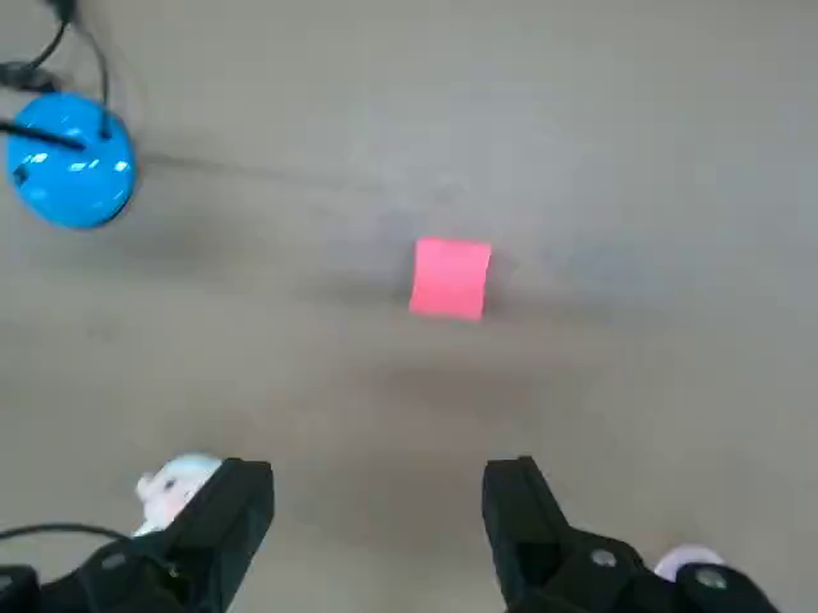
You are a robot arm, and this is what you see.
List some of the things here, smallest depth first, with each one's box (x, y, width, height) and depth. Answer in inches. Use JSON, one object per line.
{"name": "pink sticky note", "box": [409, 238, 82, 83], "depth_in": 16.0}
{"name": "white toy figurine", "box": [134, 453, 87, 83], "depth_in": 20.0}
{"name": "blue round object", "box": [6, 93, 131, 136], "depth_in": 20.6}
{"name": "white toy figurine", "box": [654, 544, 71, 37], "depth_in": 21.8}

